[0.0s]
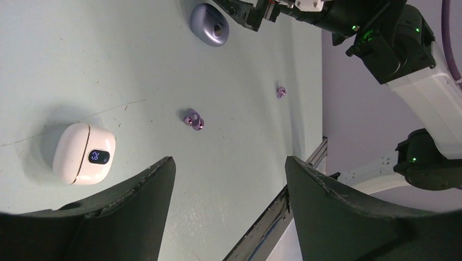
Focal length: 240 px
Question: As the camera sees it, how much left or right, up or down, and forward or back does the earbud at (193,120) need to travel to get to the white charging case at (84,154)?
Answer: 71mm to the left, 34mm down and 125mm back

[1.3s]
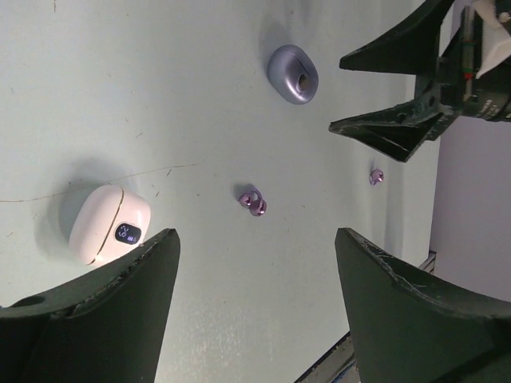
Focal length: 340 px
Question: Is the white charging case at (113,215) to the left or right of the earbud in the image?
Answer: left

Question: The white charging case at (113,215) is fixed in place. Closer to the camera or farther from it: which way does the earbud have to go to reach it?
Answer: closer

